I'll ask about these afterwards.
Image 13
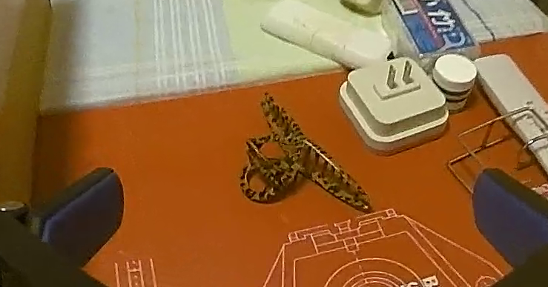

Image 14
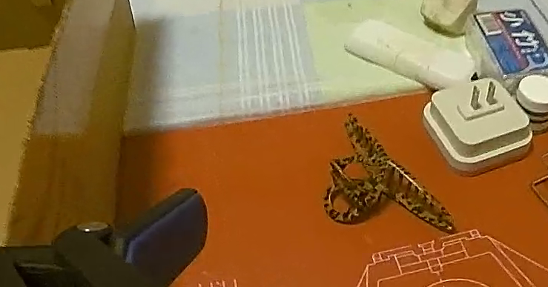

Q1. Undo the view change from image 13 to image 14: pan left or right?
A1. Right

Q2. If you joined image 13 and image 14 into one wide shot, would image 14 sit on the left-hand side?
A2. Yes

